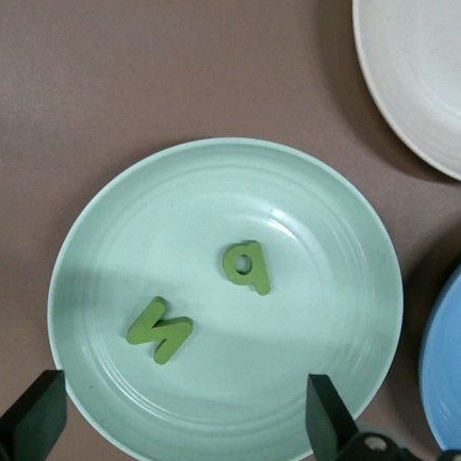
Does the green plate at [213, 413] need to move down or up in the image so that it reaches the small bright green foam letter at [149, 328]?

up

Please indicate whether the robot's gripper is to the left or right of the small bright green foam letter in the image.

right

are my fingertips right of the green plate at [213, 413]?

No

